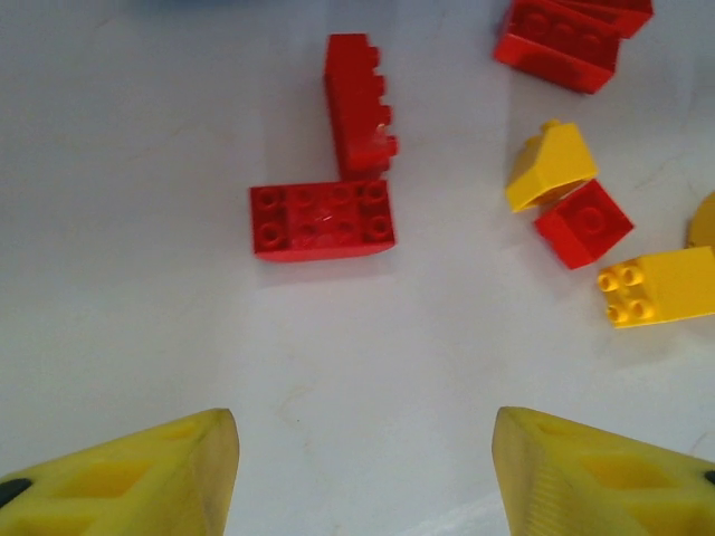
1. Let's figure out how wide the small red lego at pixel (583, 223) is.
Close to 3.6 centimeters.
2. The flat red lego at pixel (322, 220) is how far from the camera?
Depth: 19.2 centimeters.
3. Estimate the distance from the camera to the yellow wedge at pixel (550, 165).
It's about 20.3 centimeters away.
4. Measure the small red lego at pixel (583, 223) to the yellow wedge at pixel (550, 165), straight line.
Looks like 3.3 centimeters.
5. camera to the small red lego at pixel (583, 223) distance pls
About 21.0 centimeters.
